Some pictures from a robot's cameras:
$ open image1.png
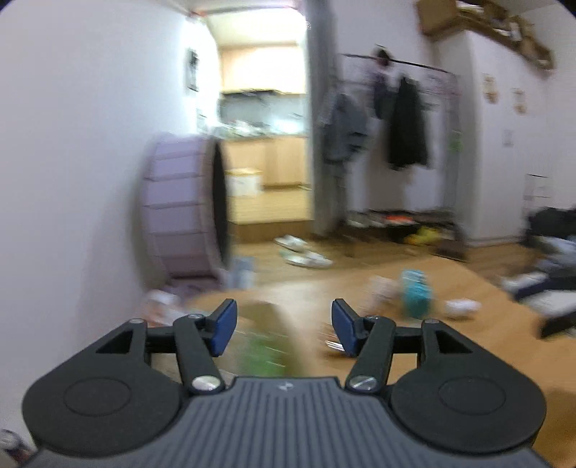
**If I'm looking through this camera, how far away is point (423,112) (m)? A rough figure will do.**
1.5 metres

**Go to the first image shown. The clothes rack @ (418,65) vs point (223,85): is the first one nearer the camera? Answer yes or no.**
yes

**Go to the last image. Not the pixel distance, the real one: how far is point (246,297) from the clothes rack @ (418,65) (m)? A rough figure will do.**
2.1 metres

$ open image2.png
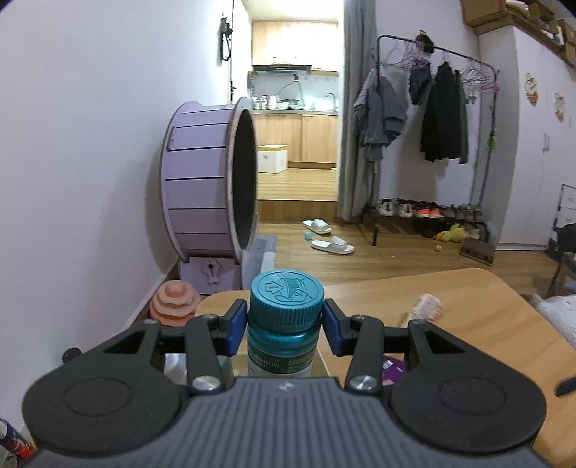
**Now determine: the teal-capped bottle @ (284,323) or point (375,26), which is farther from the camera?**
point (375,26)

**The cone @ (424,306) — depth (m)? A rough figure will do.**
0.3 metres

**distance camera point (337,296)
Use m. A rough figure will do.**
0.4 metres

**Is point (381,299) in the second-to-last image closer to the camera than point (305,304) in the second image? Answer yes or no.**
no

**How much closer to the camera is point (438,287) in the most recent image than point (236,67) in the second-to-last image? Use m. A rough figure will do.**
2.7 metres

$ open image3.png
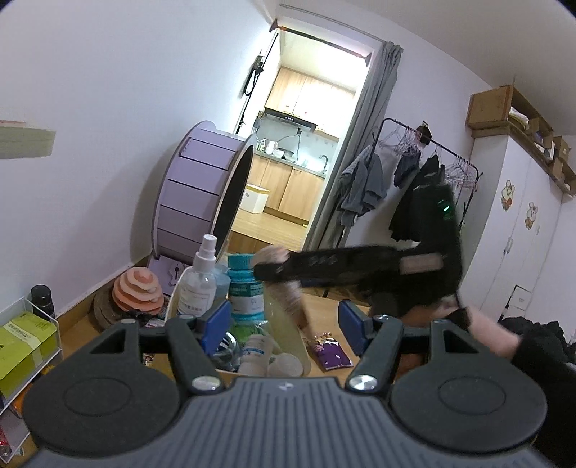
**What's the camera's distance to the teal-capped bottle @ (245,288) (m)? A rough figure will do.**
0.3 metres

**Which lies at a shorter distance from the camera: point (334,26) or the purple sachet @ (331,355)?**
the purple sachet @ (331,355)

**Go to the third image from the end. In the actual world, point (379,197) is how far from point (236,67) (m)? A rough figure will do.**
2.7 metres

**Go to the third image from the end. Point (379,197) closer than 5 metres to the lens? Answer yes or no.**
yes

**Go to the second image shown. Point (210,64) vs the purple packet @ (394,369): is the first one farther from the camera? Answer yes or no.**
yes

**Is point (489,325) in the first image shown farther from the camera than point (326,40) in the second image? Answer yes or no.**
no

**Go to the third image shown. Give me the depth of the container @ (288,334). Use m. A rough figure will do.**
0.3 metres

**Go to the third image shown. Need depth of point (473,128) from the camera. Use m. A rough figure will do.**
1.9 metres

